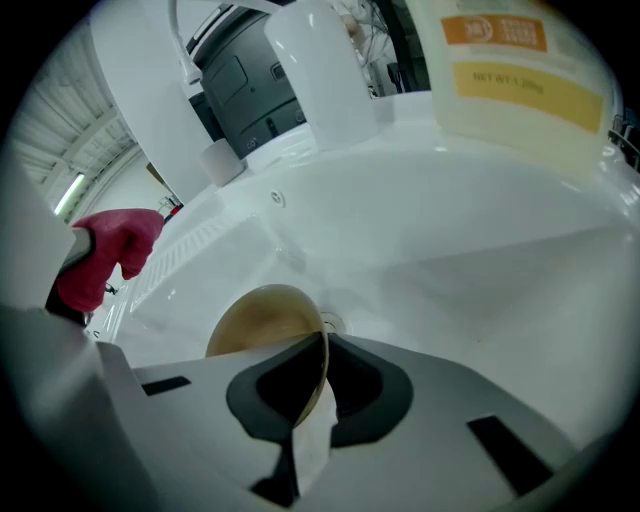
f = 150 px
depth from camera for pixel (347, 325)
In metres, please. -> Its depth is about 0.164 m.
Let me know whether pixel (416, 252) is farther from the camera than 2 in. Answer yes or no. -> Yes.
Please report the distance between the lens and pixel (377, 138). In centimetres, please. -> The camera is 8.7 cm from pixel (377, 138).
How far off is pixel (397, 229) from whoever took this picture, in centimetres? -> It's about 9.9 cm away.
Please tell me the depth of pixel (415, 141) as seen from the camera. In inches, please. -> 2.6 in, roughly.
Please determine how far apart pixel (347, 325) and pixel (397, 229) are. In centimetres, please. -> Best guess: 11.9 cm.
